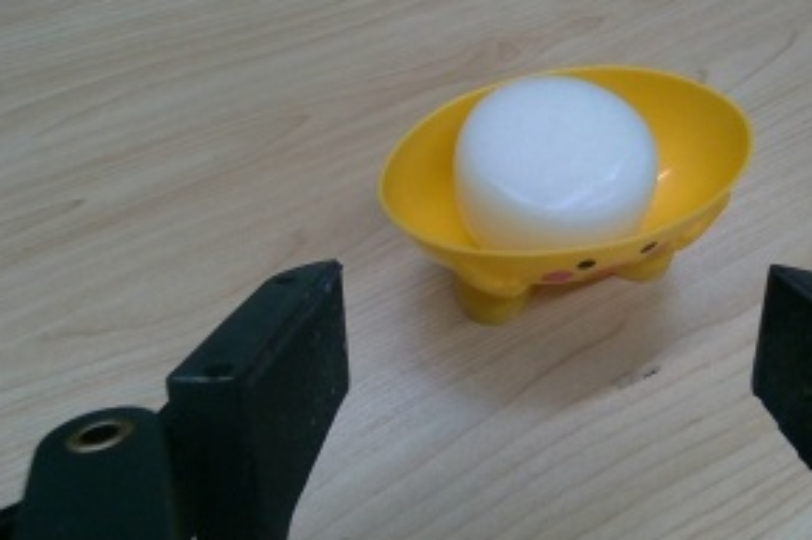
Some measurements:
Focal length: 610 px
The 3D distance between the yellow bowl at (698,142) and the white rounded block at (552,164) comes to three inches.
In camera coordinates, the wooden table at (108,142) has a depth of eleven inches.
